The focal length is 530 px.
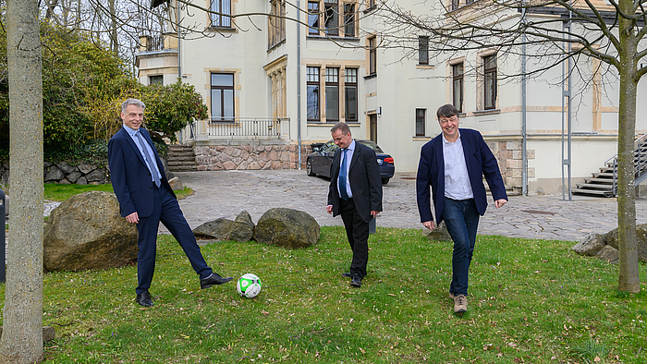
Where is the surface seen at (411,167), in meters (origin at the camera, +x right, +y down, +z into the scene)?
(4.04, -0.66, 24.47)

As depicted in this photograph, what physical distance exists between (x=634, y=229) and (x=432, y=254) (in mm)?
2700

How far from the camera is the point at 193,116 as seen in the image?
1950 centimetres

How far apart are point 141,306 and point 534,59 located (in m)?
14.7

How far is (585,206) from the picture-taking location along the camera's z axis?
45.1 feet

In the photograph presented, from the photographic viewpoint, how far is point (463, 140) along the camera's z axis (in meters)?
5.05

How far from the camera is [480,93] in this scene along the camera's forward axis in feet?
60.2

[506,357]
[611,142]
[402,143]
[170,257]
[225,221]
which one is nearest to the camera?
[506,357]

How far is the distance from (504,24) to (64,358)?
1638 centimetres

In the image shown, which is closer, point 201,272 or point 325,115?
point 201,272

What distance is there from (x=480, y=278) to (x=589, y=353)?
2.11 metres

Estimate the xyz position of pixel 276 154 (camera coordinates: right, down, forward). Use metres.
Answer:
(-2.26, -1.32, 25.94)

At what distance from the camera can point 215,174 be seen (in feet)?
75.8

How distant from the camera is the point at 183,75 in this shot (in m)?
27.2

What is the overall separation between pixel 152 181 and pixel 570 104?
1514 centimetres

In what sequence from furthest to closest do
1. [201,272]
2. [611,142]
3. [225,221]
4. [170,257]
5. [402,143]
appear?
[402,143]
[611,142]
[225,221]
[170,257]
[201,272]

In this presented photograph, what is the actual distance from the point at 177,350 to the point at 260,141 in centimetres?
2211

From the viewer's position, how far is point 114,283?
19.7 ft

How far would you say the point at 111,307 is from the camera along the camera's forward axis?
5070mm

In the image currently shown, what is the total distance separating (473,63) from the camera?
60.4 ft

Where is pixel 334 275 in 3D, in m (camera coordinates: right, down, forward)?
(0.13, 1.11, 6.30)

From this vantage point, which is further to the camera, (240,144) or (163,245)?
(240,144)

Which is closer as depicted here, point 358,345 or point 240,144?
point 358,345
